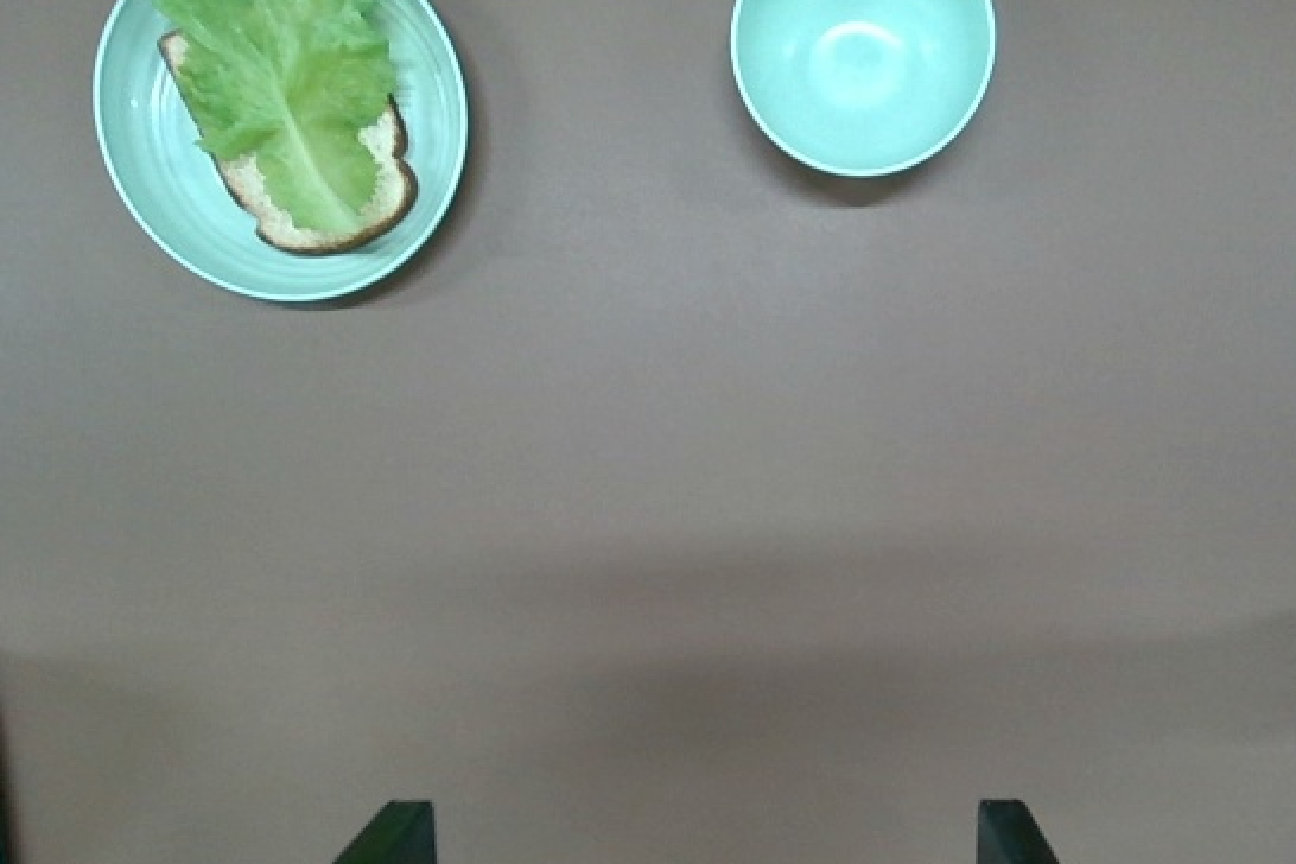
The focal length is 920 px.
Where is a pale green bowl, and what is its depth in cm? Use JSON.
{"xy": [862, 13], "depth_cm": 50.5}
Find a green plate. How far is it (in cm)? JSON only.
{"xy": [172, 188], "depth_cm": 51.4}
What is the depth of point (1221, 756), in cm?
57.6
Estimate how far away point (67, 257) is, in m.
0.527
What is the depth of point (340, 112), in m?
0.496
